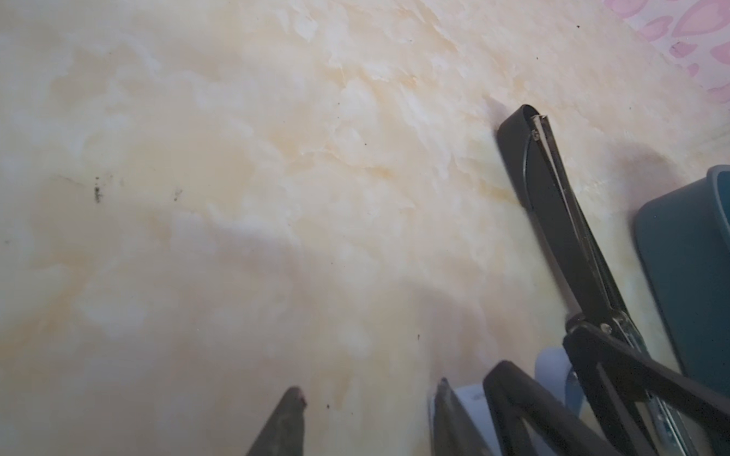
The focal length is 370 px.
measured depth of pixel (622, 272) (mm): 297
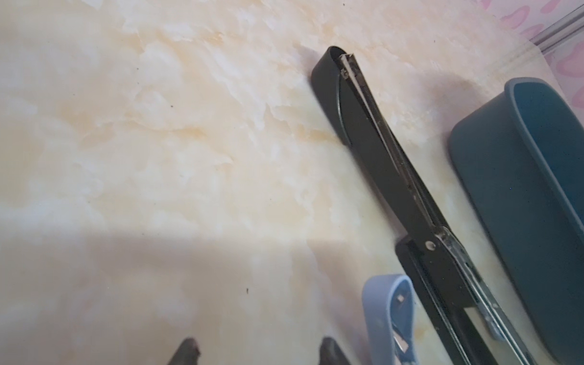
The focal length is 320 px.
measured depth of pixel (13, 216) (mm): 113
